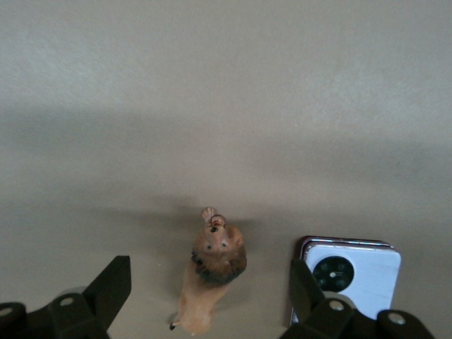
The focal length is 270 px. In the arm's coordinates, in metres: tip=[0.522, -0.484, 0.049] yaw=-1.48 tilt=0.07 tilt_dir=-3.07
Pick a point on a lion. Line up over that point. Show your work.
Lion: pixel (209, 278)
Spot straight below the gripper: (211, 276)
Gap right in the image: about -0.001 m
Gap up in the image: about -0.001 m
Image right, in the arm's axes = (cos(yaw), sin(yaw)) = (cos(-1.48), sin(-1.48)) = (0.091, -0.996)
Image up, in the arm's axes = (-sin(yaw), cos(yaw)) = (0.996, 0.091)
Move = gap right * image right + gap up * image up = -0.001 * (0.091, -0.996) + (-0.001) * (0.996, 0.091) = (-0.001, 0.001) m
Goal = tip + move = (0.522, -0.484) + (-0.001, 0.001) = (0.521, -0.483) m
Distance to move = sqrt((-0.001)^2 + 0.001^2) = 0.001 m
Lined up to begin with (within 0.02 m)? 0.001 < 0.02, so yes
